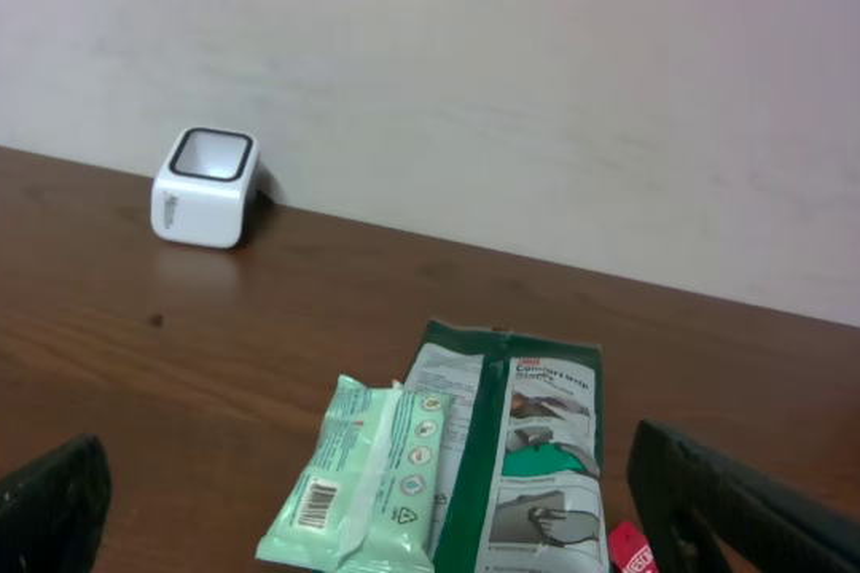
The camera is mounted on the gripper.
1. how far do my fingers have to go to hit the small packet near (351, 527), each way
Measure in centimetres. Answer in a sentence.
The move is 0.4 centimeters left, 13.6 centimeters down and 10.3 centimeters forward.
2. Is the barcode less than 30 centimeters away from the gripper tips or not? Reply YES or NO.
YES.
